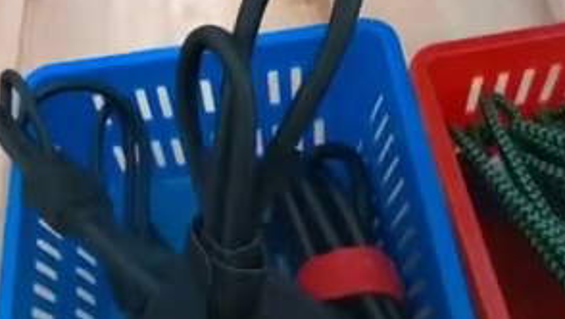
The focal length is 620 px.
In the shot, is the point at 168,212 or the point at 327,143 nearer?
the point at 327,143

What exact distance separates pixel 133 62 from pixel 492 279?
0.115 meters

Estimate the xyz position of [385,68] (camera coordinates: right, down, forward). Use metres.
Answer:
(0.027, -0.025, 0.186)

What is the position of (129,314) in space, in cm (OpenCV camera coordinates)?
(-4.9, 5.0, 19.3)

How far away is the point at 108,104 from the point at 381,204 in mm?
87

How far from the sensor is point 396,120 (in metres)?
0.178

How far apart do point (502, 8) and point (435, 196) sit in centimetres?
13.2

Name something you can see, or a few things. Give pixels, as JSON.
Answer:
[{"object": "black cable", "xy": [266, 70]}]

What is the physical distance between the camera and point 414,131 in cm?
17.2

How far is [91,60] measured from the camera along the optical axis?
18.8 cm

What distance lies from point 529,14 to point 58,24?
194mm

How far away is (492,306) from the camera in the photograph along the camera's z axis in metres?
0.149

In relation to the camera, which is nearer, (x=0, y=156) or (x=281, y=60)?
(x=281, y=60)

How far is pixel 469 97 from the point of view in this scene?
198 millimetres

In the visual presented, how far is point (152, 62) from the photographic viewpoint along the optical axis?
0.189 m

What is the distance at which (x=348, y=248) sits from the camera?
0.562 feet

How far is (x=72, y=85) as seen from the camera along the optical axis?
0.183 metres

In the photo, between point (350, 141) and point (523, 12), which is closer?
point (350, 141)
